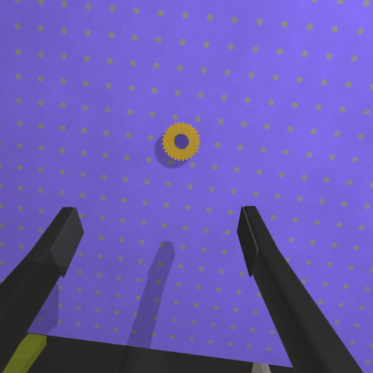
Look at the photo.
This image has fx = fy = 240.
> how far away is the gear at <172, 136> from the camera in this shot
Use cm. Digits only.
18.8
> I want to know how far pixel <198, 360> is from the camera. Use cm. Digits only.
134.6
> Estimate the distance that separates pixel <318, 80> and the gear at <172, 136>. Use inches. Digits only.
5.0
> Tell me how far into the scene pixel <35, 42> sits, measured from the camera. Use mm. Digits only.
192
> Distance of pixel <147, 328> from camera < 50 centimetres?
Yes
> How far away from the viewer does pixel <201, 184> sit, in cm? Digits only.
21.3
